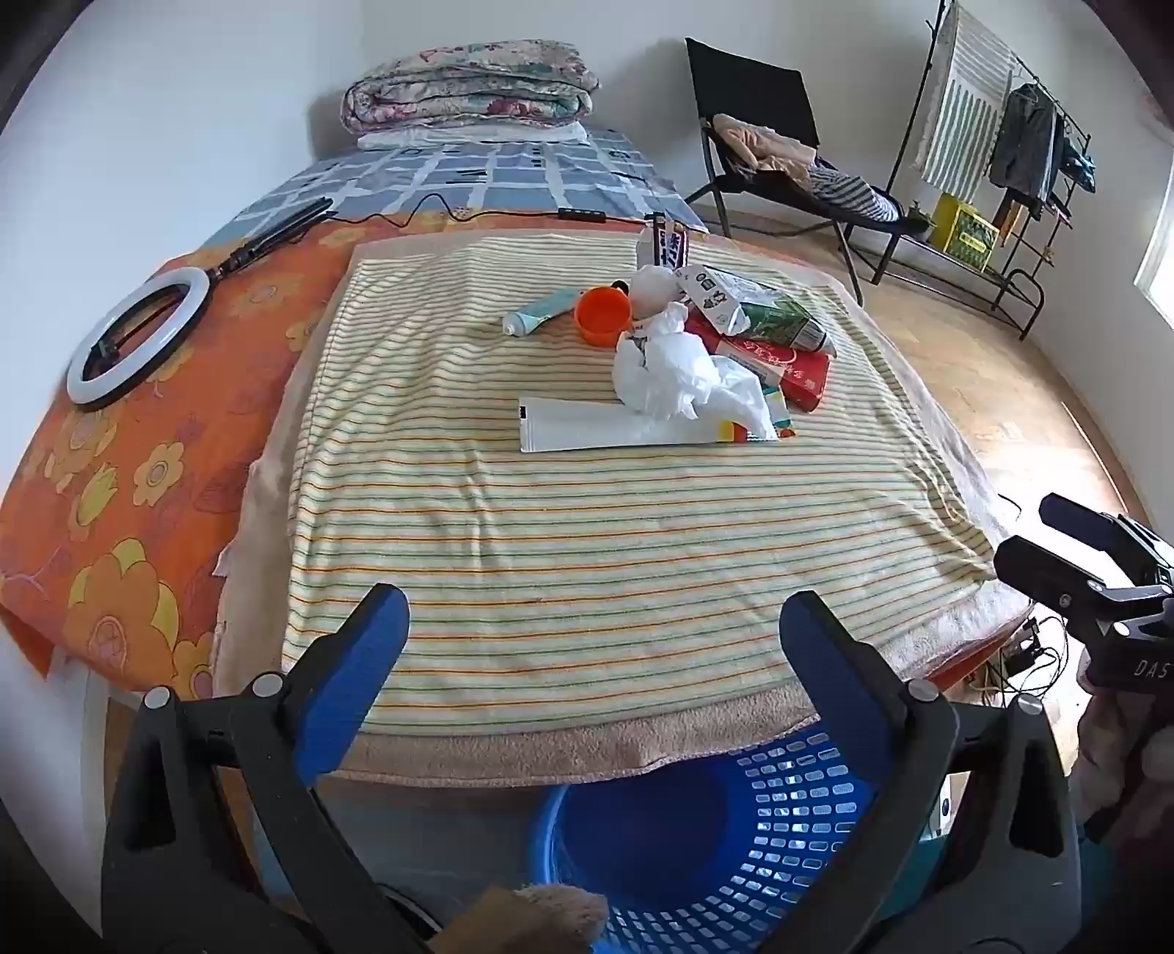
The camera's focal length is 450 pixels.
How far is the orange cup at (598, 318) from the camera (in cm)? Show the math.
Real size ≈ 4.6 cm
Endpoints: (575, 325), (631, 310)
Size in the image = √((631 − 575)² + (325 − 310)²) = 58 px
Depth = focal length × real size ÷ size in the image = 450 × 4.6 ÷ 58 = 35.7 cm
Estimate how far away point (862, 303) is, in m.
1.200
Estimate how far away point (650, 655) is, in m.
0.212
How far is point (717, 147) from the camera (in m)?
1.081
